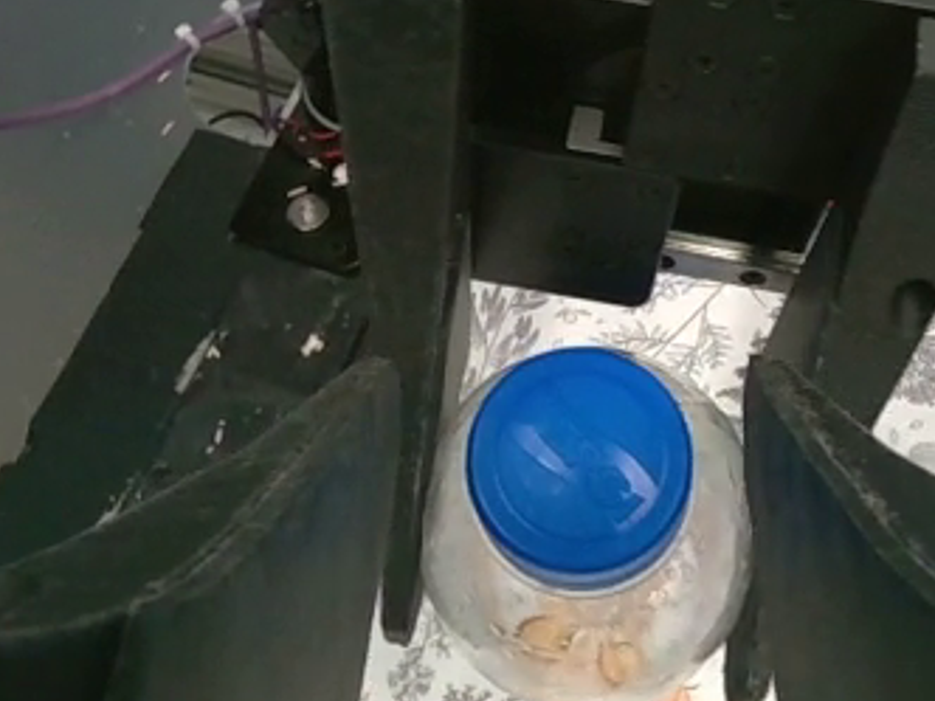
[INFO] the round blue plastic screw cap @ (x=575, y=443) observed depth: 14.0 cm.
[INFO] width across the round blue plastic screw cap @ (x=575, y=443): 2.8 cm.
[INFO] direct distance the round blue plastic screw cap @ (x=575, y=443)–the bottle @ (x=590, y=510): 0.9 cm.
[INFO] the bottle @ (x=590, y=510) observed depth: 13.6 cm.
